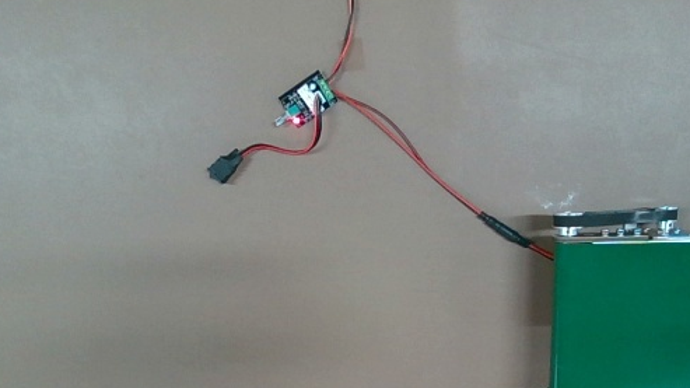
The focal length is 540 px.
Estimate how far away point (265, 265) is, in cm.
58.1
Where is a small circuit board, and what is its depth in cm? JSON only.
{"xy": [310, 94], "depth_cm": 52.9}
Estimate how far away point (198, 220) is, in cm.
57.5
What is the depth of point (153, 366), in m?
0.614
